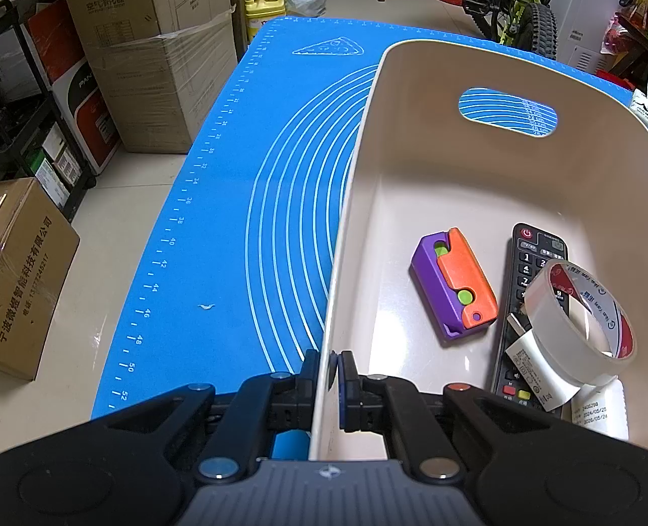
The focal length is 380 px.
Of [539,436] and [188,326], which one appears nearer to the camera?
[539,436]

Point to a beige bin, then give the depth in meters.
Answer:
(431,55), 0.213 meters

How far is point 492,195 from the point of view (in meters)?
0.29

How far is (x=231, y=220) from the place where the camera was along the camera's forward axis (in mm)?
272

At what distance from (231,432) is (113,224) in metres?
0.94

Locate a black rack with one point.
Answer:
(2, 106)

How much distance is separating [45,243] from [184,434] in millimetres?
853

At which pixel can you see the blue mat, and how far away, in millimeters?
(229,222), 271 millimeters

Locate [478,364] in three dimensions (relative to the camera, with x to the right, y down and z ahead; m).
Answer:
(0.095, 0.063, 0.213)

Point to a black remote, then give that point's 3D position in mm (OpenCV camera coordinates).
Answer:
(529, 261), at (143, -1, 234)

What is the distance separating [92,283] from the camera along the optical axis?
2.481ft

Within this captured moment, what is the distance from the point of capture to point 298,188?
28.8 cm

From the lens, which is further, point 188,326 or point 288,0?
point 288,0

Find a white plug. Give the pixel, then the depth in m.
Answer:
(532, 363), 0.176 m

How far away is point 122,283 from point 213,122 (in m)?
0.57

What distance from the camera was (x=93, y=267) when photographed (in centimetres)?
77.7

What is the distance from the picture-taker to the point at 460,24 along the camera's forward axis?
4.734 ft

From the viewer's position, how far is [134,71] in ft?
2.40

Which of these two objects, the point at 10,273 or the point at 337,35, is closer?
the point at 337,35

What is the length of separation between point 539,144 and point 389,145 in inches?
4.78

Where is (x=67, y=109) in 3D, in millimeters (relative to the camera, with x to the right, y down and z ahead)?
(-650, -389, 730)

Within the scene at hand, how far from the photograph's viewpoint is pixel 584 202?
25.5cm
